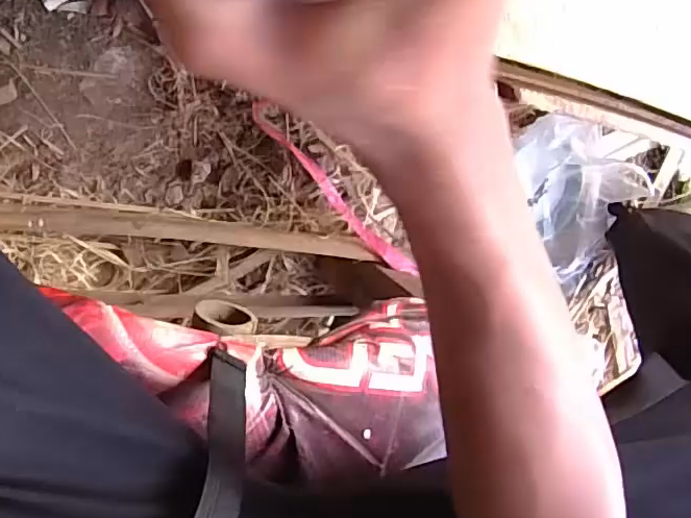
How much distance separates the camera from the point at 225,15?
126 millimetres

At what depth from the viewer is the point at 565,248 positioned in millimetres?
743

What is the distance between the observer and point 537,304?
213 millimetres

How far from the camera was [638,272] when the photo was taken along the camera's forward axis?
62.4 cm

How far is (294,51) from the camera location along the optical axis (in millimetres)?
133

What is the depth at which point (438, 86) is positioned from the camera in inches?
5.83

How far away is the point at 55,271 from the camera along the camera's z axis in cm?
54.2
